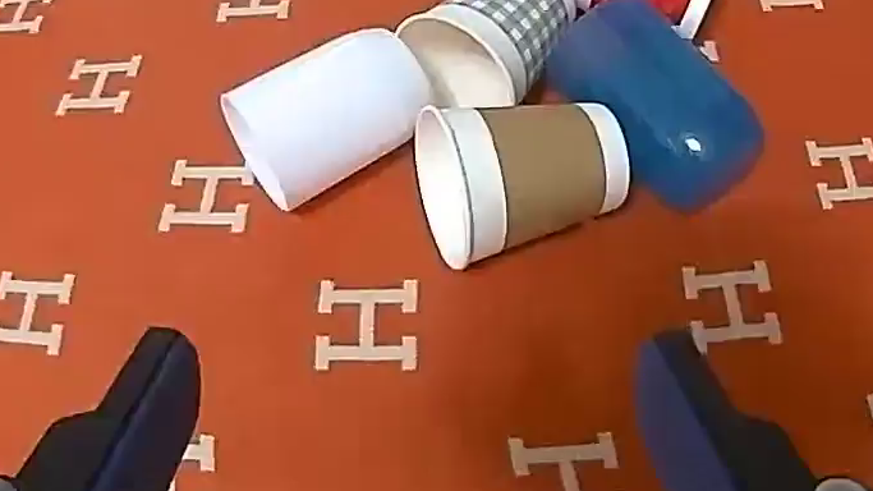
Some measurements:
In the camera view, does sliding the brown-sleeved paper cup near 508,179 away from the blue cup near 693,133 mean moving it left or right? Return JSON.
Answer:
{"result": "left"}
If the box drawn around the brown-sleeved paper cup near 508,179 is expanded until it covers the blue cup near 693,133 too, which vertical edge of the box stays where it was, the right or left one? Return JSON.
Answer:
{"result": "left"}
